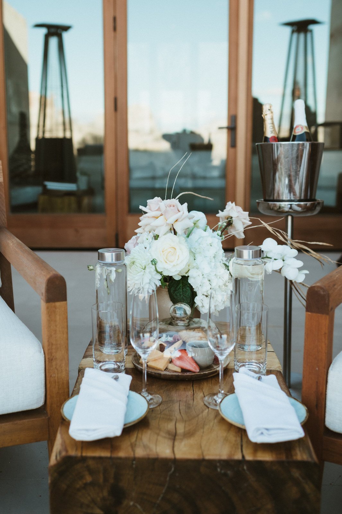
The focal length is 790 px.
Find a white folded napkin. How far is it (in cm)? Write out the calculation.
Position in the image: (265, 408)
Endpoints: (239, 370), (288, 440)
Size in pixels = sqrt((288 - 239)**2 + (440 - 370)**2) = 85 px
True size ~ 15.2 cm
Depth = focal length * true size / size in pixels = 790 * 15.2 / 85 = 141.3 cm
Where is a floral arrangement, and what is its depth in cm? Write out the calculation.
Position in the image: (200, 253)
Endpoints: (125, 248), (328, 259)
Size in pixels = sqrt((328 - 125)**2 + (259 - 248)**2) = 203 px
True size ~ 45.0 cm
Depth = focal length * true size / size in pixels = 790 * 45.0 / 203 = 175.1 cm
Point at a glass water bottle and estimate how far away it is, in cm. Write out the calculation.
Position in the image: (248, 289)
Endpoints: (247, 246), (248, 359)
Size in pixels = sqrt((248 - 247)**2 + (359 - 246)**2) = 113 px
True size ~ 24.8 cm
Depth = focal length * true size / size in pixels = 790 * 24.8 / 113 = 173.4 cm
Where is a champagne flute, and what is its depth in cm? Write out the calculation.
Position in the image: (221, 339)
Endpoints: (214, 408), (228, 292)
Size in pixels = sqrt((228 - 214)**2 + (408 - 292)**2) = 117 px
True size ~ 22.1 cm
Depth = focal length * true size / size in pixels = 790 * 22.1 / 117 = 149.2 cm
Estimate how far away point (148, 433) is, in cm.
141.2
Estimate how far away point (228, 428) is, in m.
1.430
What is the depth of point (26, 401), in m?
1.620
